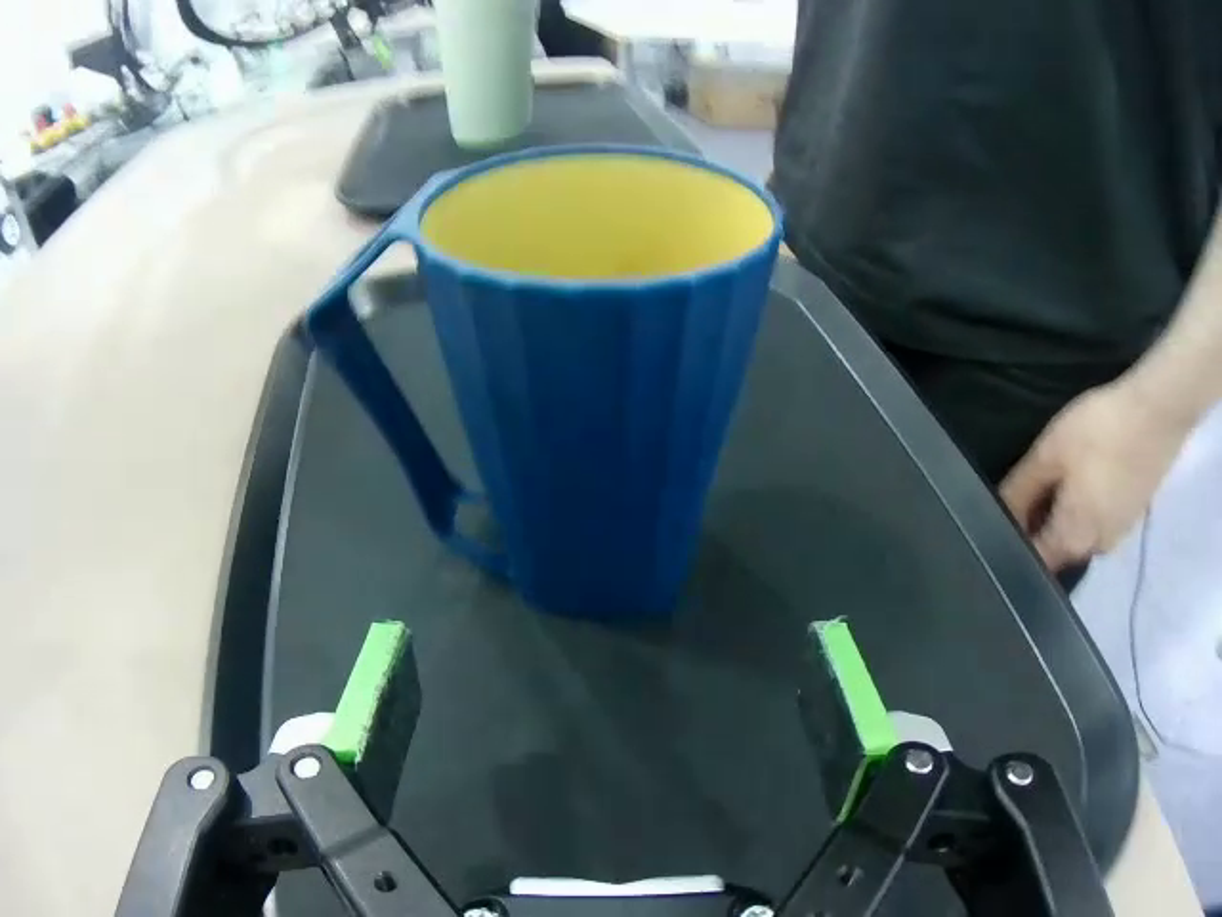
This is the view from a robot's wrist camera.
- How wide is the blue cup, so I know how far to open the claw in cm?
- I'd say 10.2 cm.
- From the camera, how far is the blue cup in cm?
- It's 13.1 cm away.
